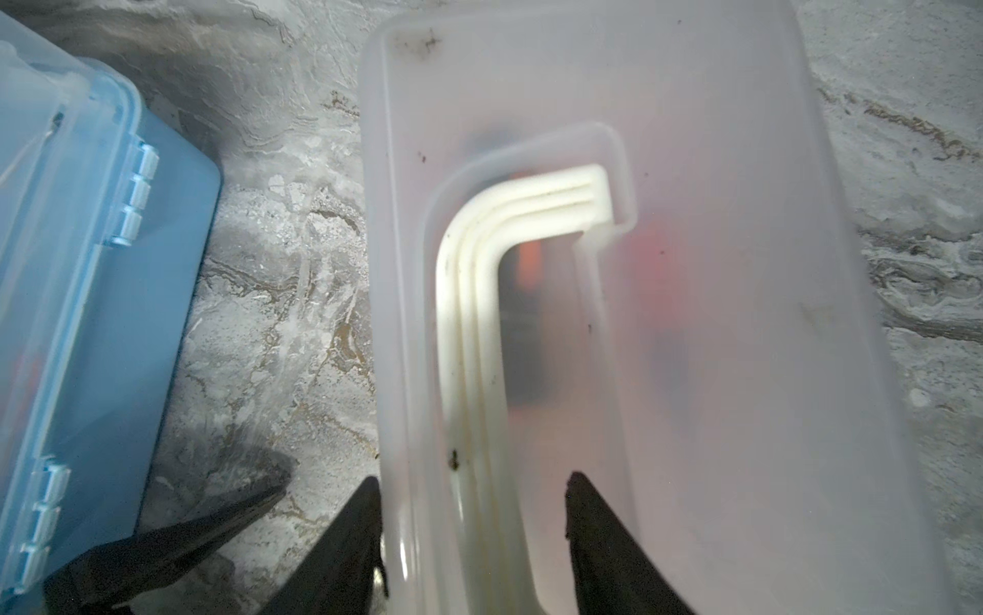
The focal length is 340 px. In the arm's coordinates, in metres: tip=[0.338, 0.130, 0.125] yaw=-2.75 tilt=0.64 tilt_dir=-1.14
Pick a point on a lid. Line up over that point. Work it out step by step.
Lid: at (69, 103)
Spot straight below the gripper: (484, 427)
Gap right in the image ≈ -0.201 m
Gap up in the image ≈ 0.149 m
Image right, in the arm's axes = (cos(yaw), sin(yaw)) = (cos(-2.75), sin(-2.75)) = (-0.924, -0.382)
Image up, in the arm's axes = (-sin(yaw), cos(yaw)) = (0.382, -0.924)
Move = gap right × image right + gap up × image up = -0.201 × (-0.924, -0.382) + 0.149 × (0.382, -0.924) = (0.243, -0.061) m
Target = tip + move = (0.338, 0.130) + (0.243, -0.061) = (0.581, 0.069) m
Distance to move = √(0.243² + (-0.061)²) = 0.251 m
Lined up already (within 0.02 m)? 0.251 ≥ 0.02, so no
